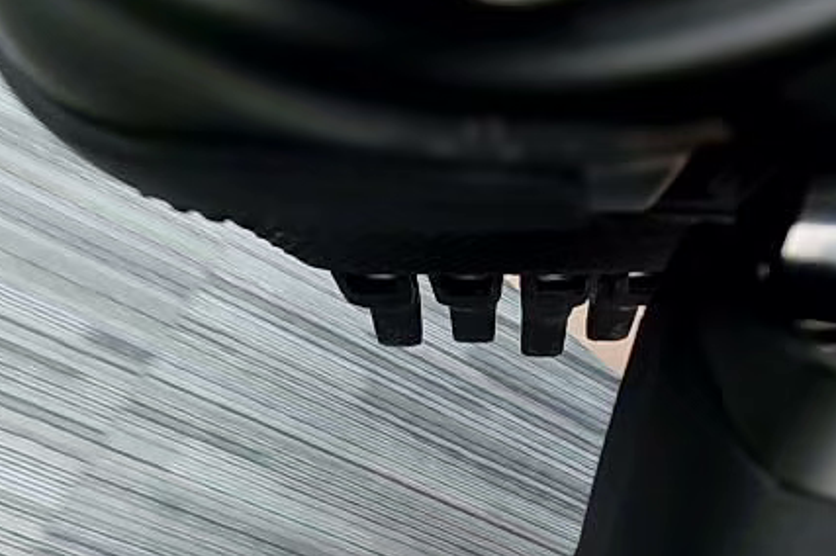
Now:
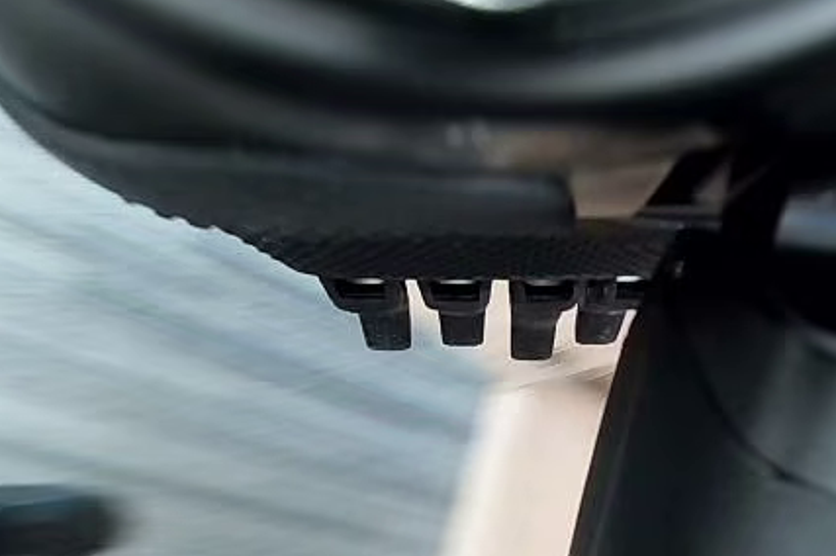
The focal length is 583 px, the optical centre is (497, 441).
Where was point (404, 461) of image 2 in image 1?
out of view
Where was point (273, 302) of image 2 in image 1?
[498, 417]
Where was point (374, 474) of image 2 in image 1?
out of view
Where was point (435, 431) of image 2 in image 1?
out of view
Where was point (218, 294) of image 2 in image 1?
[448, 406]
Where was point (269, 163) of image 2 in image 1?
on the gripper
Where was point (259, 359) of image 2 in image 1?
[480, 476]
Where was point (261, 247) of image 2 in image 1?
on the gripper
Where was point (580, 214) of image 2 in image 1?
on the gripper
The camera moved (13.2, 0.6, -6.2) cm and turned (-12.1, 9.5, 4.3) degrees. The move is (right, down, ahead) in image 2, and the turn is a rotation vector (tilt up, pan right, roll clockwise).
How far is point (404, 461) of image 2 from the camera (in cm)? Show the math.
Match in image 1: out of view, so can't triangulate
Depth ≈ 65.6 cm
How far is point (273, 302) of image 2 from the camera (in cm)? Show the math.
Match in image 1: (498, 417)
Lens distortion: small
With the camera's turn undone = (498, 417) rotated by (12.1, -9.5, -4.3) degrees = (392, 293)
Parallax in x = 392 - 273 = 119 px
Pixels from centre = 392 - 497 = -105 px
Depth = (focal length × move right - pixels from centre × move ahead) / parallax = (583 × 13.2 - (-105) × (-6.2)) / 119 = (7695.6 - 651) / 119 = 7044.6 / 119 = 59.2 cm
